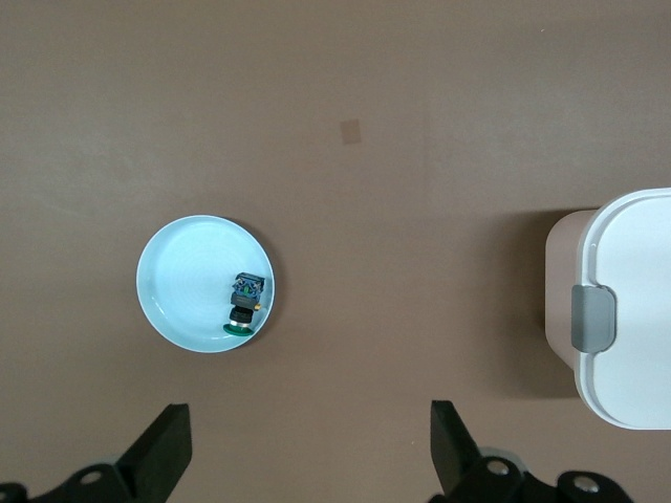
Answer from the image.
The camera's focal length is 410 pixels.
Question: does the light blue plate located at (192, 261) fall within 0.2 meters of gripper tips
(yes/no)
Answer: No.

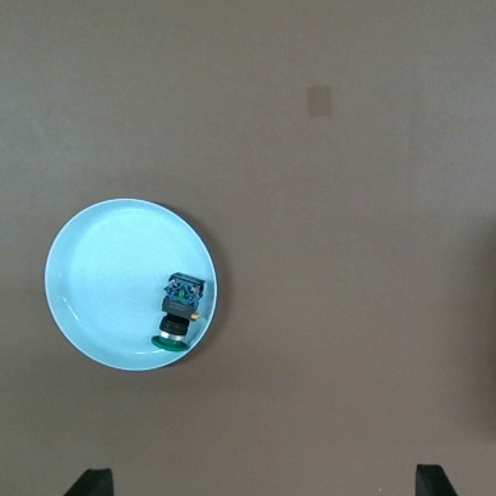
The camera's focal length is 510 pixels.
Question: does the light blue plate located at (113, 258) fall within 0.8 meters of gripper tips
(yes/no)
Answer: Yes.

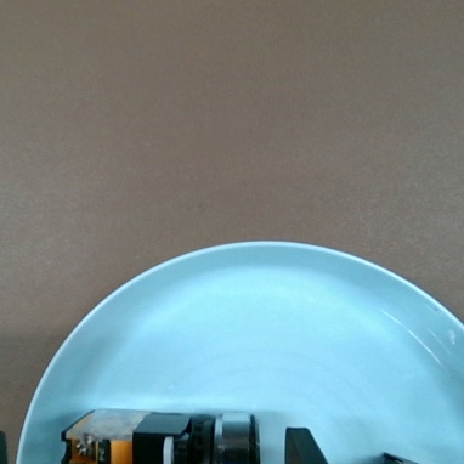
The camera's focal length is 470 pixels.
Question: does the light blue plate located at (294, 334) fall within 0.1 meters of gripper tips
(yes/no)
Answer: Yes.

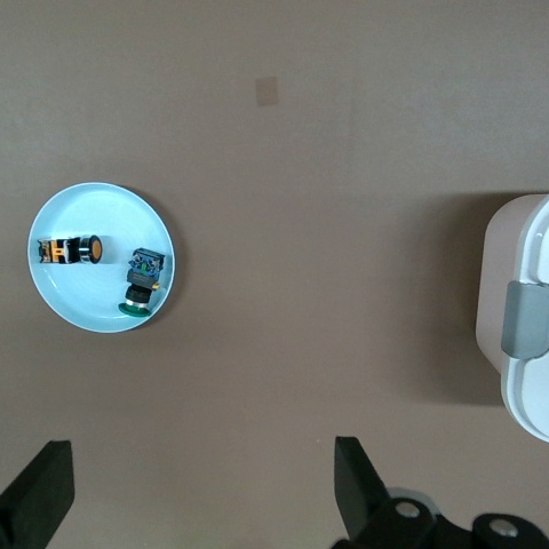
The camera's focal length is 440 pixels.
Question: does the light blue plate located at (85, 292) fall within 0.23 meters of gripper tips
(yes/no)
Answer: No.

